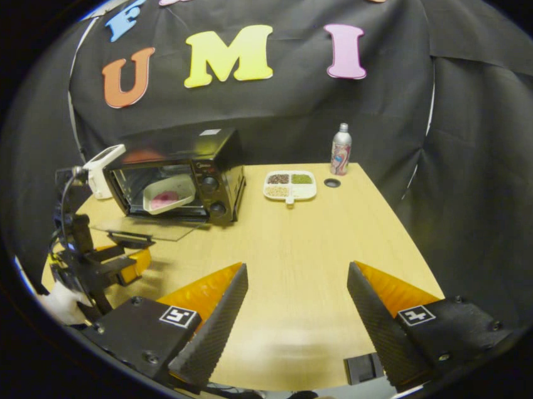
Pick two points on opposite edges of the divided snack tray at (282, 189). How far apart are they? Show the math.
Actual span ~ 15.7 cm
Edge pixels: (263, 187), (316, 187)
Span in the image = 316 - 263 = 53 px
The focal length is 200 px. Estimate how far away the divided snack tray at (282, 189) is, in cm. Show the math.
Depth = focal length * actual span / span in the image = 200 * 15.7 / 53 = 59.2 cm
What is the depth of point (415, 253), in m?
0.374
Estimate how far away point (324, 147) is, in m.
0.810
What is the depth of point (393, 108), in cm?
71.1
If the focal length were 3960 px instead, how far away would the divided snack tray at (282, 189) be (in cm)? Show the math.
Depth = focal length * actual span / span in the image = 3960 * 15.7 / 53 = 1173.1 cm
